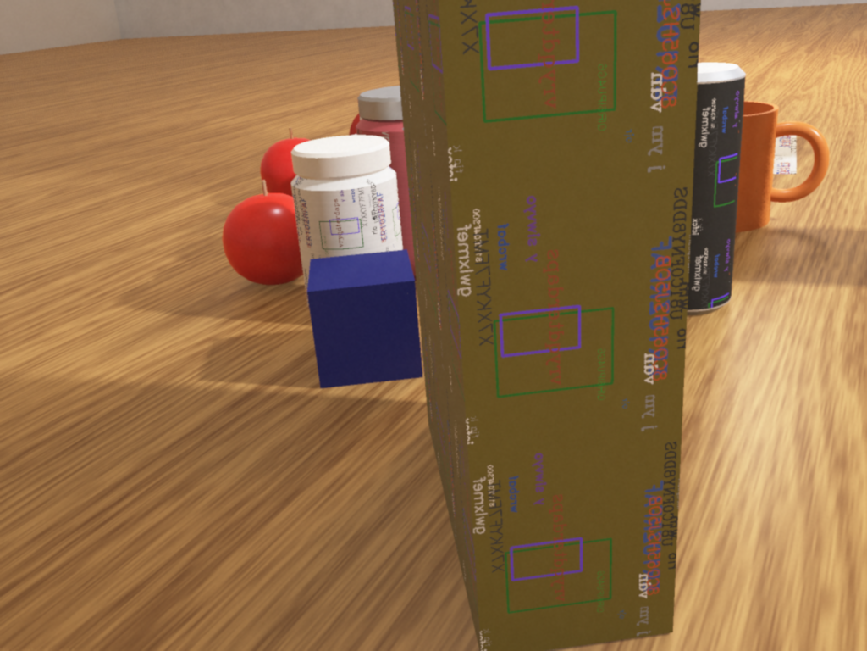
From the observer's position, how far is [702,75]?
0.436 meters

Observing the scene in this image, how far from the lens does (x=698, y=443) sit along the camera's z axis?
1.181 ft

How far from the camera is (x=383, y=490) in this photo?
0.344m

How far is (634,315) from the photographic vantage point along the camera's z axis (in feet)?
0.716

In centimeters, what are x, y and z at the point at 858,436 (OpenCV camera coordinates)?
(17.7, 4.6, 35.6)

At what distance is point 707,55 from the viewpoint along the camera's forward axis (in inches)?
66.90

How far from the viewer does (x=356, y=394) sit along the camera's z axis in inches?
16.76

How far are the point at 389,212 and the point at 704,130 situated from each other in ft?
0.585

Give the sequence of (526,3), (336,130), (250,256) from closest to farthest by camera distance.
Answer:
1. (526,3)
2. (250,256)
3. (336,130)

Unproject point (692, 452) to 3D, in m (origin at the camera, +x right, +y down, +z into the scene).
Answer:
(0.107, 0.053, 0.354)

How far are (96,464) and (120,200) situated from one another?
0.552 meters

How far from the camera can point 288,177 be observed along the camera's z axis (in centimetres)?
76.1

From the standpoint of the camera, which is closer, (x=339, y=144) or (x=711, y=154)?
(x=711, y=154)

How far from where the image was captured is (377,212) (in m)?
0.487

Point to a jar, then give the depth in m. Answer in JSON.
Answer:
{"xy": [345, 198], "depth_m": 0.477}

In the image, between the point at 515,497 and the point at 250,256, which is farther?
the point at 250,256

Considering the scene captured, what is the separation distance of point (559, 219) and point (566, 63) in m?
0.036

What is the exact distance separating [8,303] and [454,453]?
44.8cm
